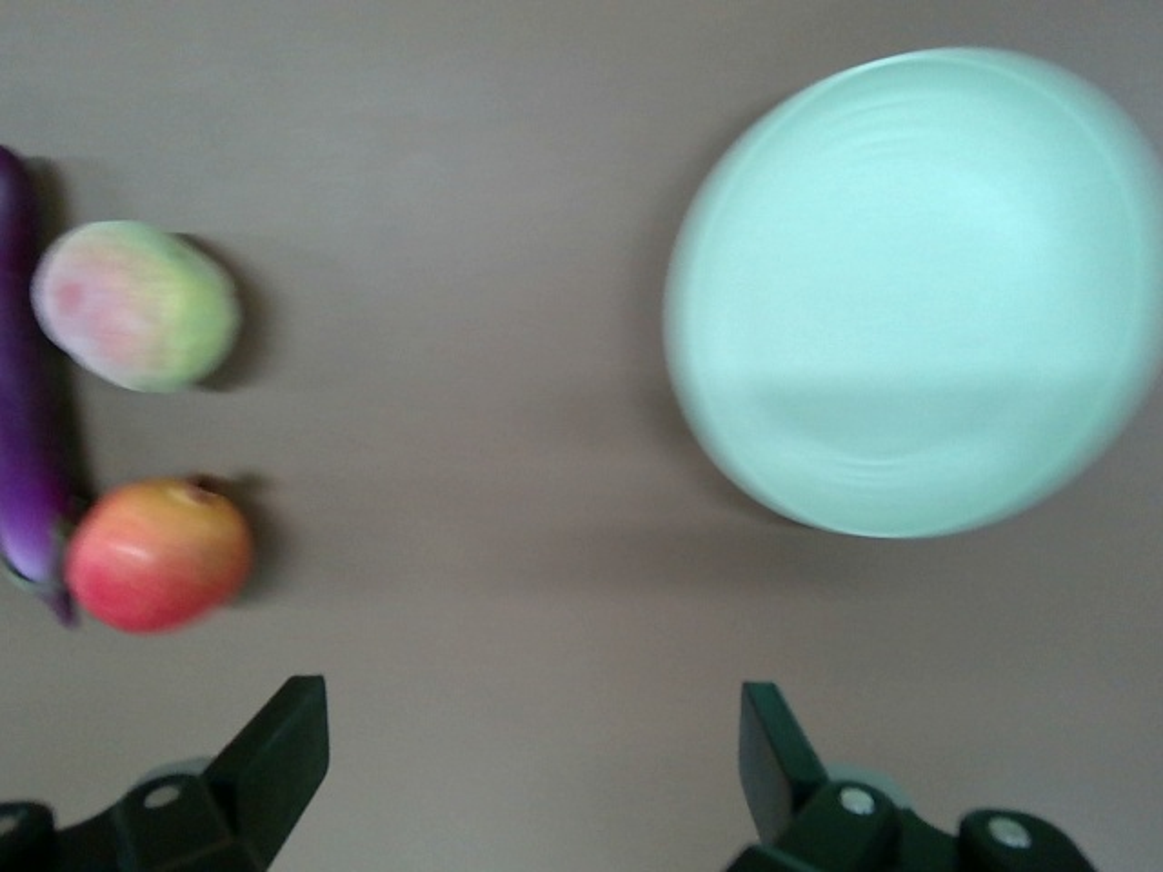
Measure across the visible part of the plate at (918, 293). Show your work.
Actual size ≈ 23.1 cm
Opposite edges: (913, 53), (913, 536)
Apparent size = 536 − 53 = 483 px
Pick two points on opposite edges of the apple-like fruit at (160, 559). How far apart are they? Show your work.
Actual size ≈ 7.0 cm
Opposite edges: (124, 485), (191, 620)
Apparent size = √((191 − 124)² + (620 − 485)²) = 151 px
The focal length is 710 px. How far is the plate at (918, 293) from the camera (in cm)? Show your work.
Distance = focal length × actual size / apparent size = 710 × 23.1 / 483 = 34.0 cm
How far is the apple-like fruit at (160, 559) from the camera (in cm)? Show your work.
Distance = focal length × actual size / apparent size = 710 × 7.0 / 151 = 32.9 cm
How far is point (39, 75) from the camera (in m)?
0.340
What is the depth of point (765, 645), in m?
0.387
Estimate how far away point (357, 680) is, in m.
0.399
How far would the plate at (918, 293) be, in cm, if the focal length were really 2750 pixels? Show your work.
Distance = focal length × actual size / apparent size = 2750 × 23.1 / 483 = 131.5 cm
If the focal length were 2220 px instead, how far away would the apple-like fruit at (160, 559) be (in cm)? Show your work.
Distance = focal length × actual size / apparent size = 2220 × 7.0 / 151 = 102.9 cm
